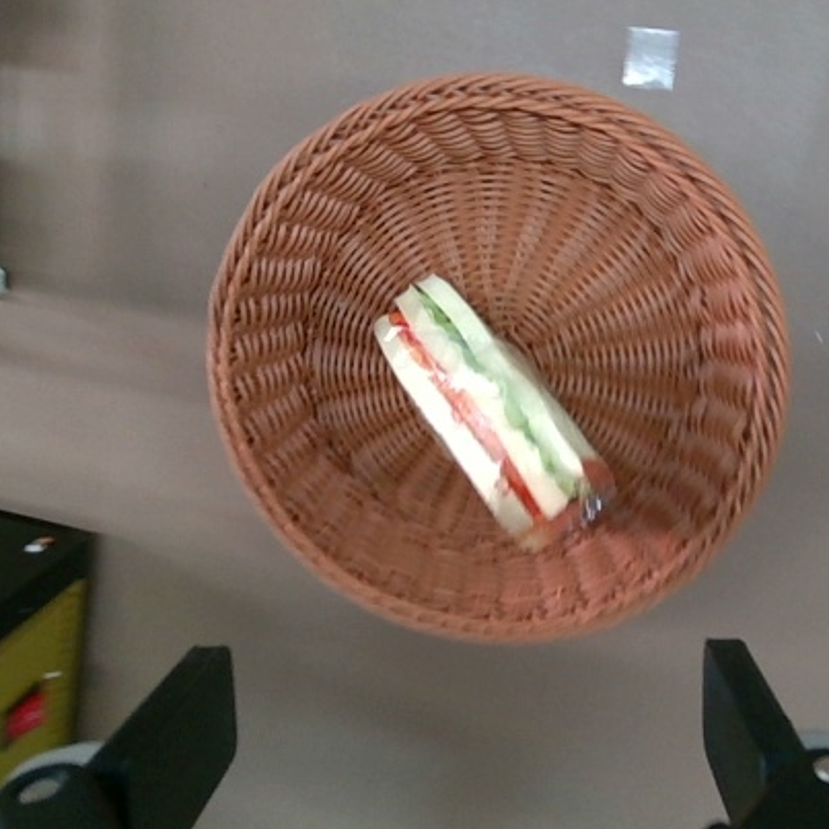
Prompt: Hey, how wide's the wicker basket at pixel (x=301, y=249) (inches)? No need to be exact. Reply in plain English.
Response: The width across the wicker basket at pixel (x=301, y=249) works out to 12 inches.

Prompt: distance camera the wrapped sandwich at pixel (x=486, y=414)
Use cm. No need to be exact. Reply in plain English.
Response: The range from the camera to the wrapped sandwich at pixel (x=486, y=414) is 38 centimetres.

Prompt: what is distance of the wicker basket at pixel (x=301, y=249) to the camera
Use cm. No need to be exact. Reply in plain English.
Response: Measured from the camera, the wicker basket at pixel (x=301, y=249) is 42 centimetres away.

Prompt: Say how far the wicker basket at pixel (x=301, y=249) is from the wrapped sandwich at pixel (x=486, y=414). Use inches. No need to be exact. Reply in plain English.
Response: The distance of the wicker basket at pixel (x=301, y=249) from the wrapped sandwich at pixel (x=486, y=414) is about 5 inches.

